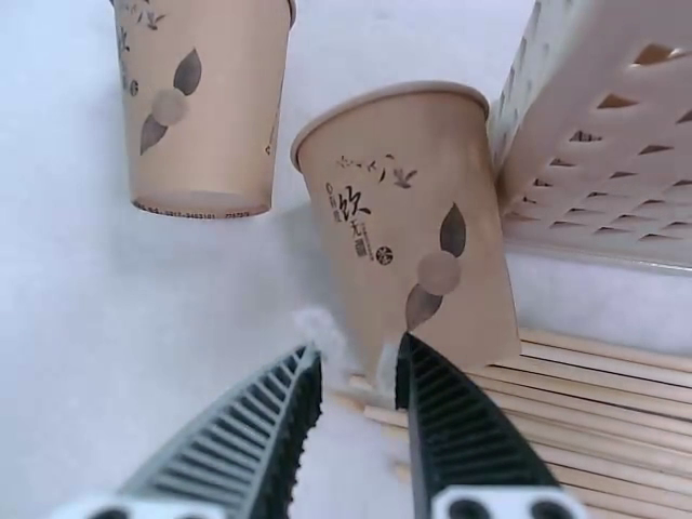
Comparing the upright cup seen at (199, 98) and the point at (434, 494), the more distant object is the upright cup seen at (199, 98).
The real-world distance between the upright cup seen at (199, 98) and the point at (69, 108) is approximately 110 millimeters.
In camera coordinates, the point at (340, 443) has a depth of 199 millimeters.
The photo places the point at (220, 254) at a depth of 221 millimeters.
